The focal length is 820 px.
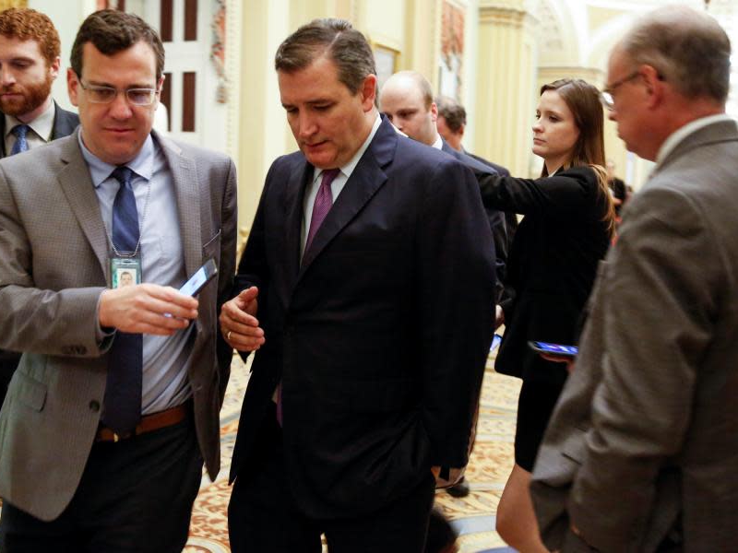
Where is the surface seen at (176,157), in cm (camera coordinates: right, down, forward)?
(-49, -31, 208)

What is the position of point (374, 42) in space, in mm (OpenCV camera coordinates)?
(69, -2760, 9631)

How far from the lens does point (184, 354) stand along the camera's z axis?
208 centimetres

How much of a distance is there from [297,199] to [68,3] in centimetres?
402

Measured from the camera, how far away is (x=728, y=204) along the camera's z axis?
144cm

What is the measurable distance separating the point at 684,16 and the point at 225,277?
1.35 m

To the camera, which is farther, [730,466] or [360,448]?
[360,448]

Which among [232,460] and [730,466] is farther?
[232,460]

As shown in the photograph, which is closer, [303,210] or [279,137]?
[303,210]

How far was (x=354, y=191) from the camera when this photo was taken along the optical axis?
201 centimetres

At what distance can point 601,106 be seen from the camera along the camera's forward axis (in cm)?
277

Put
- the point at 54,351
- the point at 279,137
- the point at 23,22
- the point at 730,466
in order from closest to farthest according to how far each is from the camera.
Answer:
the point at 730,466
the point at 54,351
the point at 23,22
the point at 279,137

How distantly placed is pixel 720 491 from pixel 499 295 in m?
1.87

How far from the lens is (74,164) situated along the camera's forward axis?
6.40ft

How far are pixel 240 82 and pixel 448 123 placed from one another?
3243mm

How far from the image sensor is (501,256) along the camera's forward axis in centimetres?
387

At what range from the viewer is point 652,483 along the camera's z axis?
4.94 feet

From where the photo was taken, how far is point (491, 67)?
1440 cm

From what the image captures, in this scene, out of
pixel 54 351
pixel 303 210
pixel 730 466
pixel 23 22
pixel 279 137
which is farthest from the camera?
pixel 279 137

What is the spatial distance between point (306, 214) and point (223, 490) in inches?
94.2

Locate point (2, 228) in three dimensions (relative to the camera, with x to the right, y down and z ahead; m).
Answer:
(-0.85, -0.11, 1.87)

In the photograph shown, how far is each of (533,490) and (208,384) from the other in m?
0.88

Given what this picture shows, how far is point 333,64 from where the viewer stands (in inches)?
77.6
